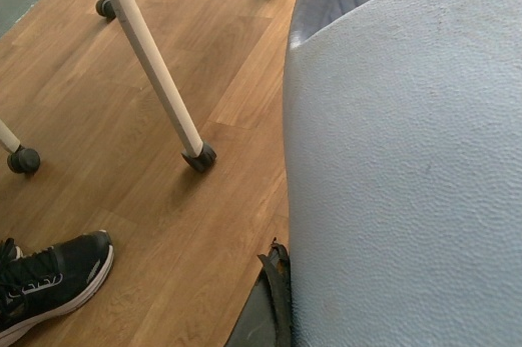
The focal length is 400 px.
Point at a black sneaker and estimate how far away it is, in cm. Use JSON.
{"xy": [32, 289], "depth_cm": 57.9}
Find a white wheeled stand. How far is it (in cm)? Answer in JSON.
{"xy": [203, 154], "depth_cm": 66.4}
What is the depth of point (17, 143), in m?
0.806
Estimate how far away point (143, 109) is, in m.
0.844
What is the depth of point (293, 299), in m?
0.071
